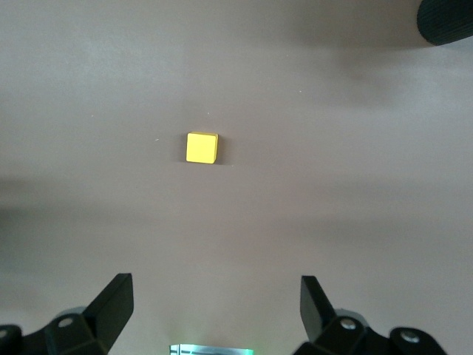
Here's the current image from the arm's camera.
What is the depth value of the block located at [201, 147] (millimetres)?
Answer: Depth: 502 millimetres.
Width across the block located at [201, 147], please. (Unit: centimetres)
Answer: Around 5.4 centimetres across.
